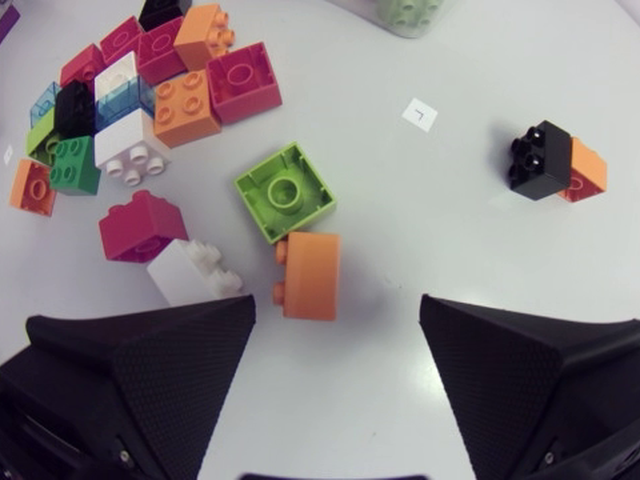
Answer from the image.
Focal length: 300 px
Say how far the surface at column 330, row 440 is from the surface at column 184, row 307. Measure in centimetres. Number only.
10.6
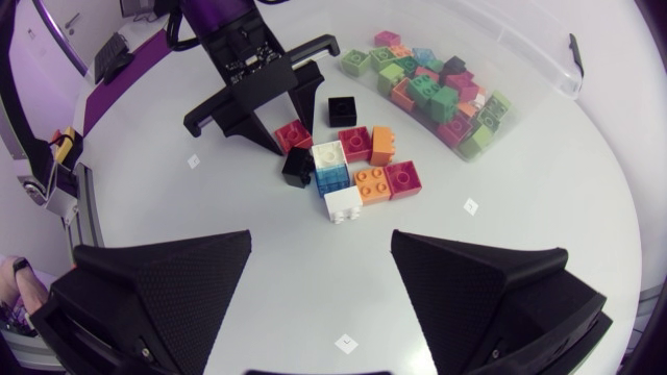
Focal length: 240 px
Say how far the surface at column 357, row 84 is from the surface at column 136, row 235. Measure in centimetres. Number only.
38.0
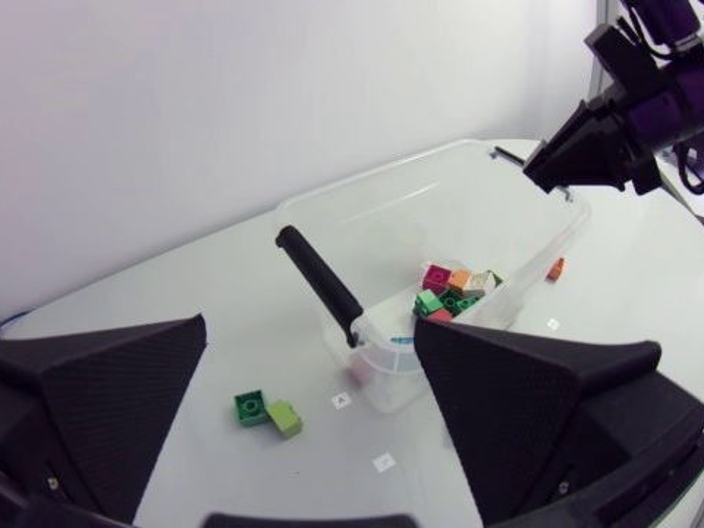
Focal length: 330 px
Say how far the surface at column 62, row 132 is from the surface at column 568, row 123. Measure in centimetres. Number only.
61.4
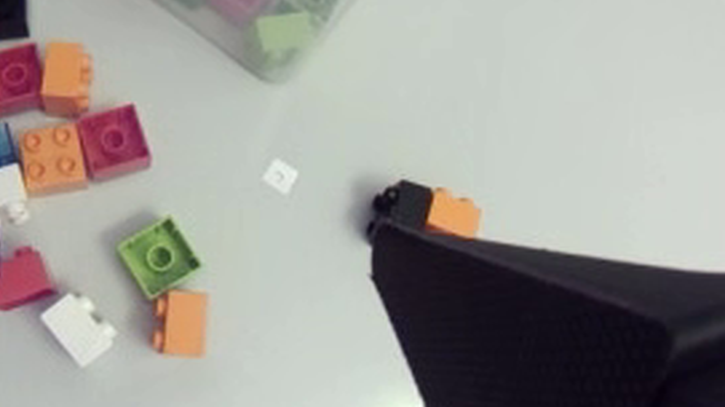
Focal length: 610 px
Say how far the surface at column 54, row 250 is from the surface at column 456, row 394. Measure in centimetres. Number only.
26.3
